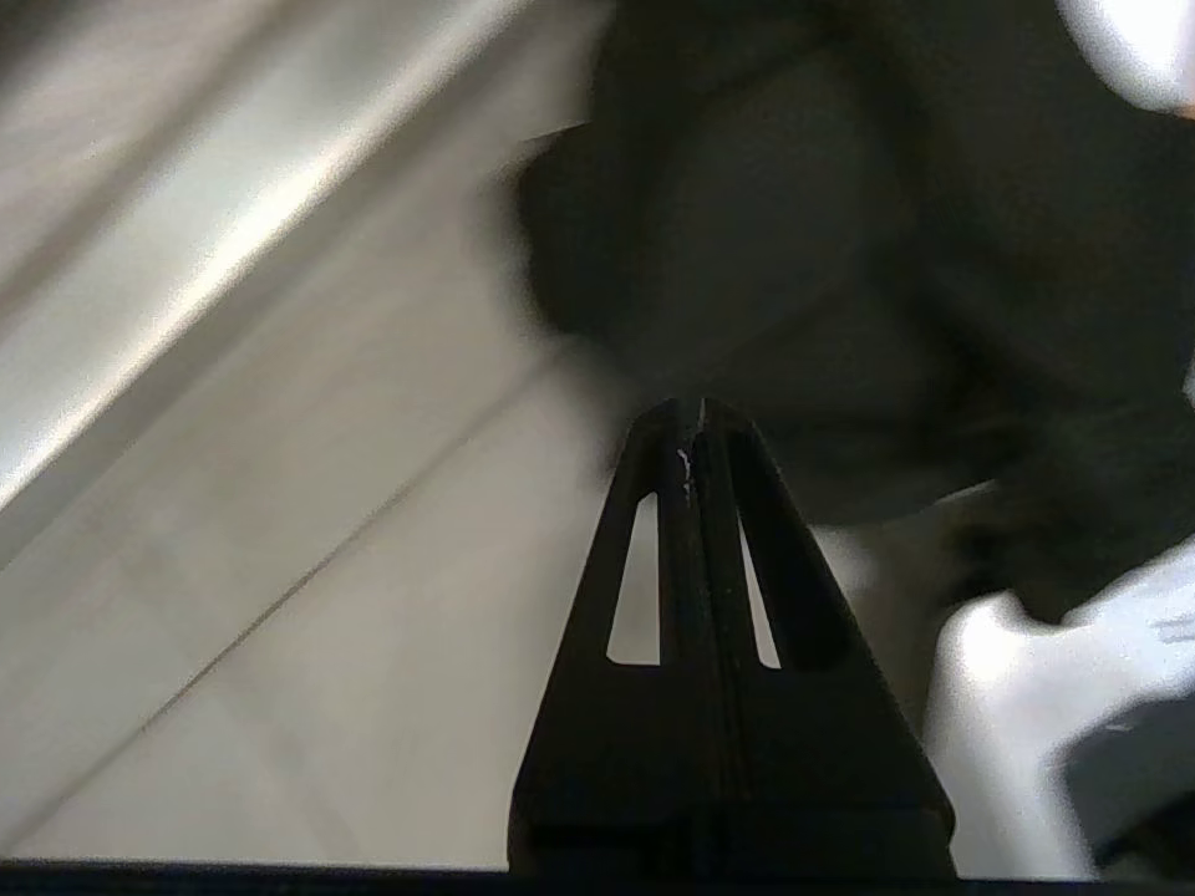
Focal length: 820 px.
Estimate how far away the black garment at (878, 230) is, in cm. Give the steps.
True span ≈ 32.1 cm
Edge pixels: (594, 69), (1193, 409)
Span in the image = √((1193 − 594)² + (409 − 69)²) = 689 px
Depth = focal length × true span ÷ span in the image = 820 × 32.1 ÷ 689 = 38.2 cm
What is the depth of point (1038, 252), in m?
0.364
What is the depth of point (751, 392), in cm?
38.7
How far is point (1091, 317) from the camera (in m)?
0.357
